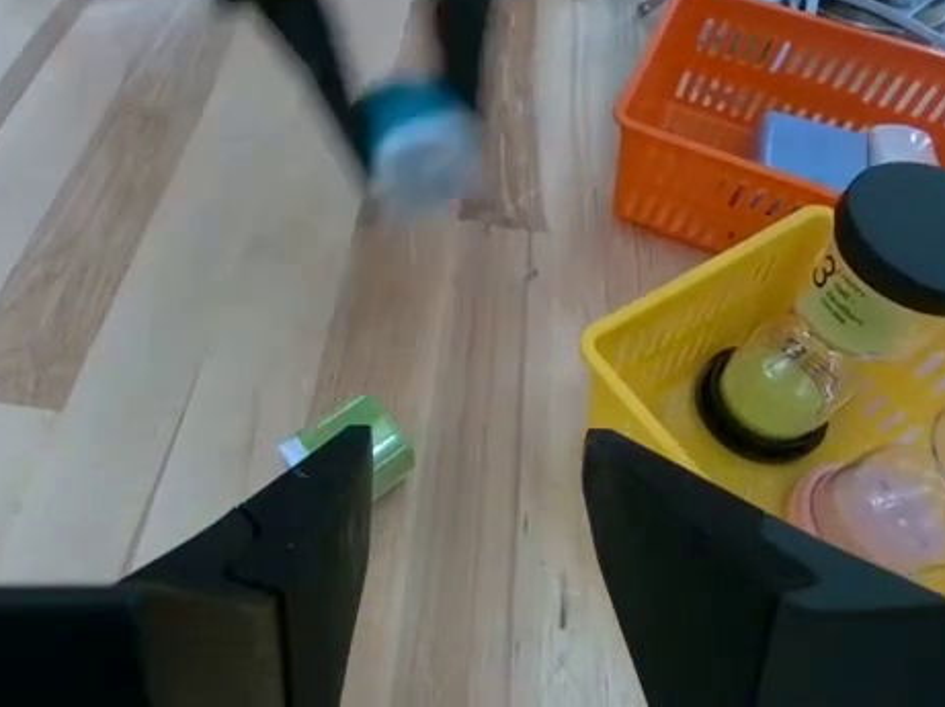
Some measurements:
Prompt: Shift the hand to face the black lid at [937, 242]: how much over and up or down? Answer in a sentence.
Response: That's 116mm right and 22mm up.

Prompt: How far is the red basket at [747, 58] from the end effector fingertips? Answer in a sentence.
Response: The red basket at [747, 58] is 291mm away.

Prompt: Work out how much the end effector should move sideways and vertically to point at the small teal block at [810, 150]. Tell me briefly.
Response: 157mm right and 34mm up, roughly.

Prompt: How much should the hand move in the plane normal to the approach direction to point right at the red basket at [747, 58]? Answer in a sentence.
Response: Move 143mm right and 72mm up.

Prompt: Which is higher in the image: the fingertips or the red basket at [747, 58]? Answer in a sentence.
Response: In the image, the red basket at [747, 58] appears higher than the fingertips.

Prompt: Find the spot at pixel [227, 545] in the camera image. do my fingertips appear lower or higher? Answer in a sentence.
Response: In the camera image, the fingertips appear higher than the spot at pixel [227, 545].

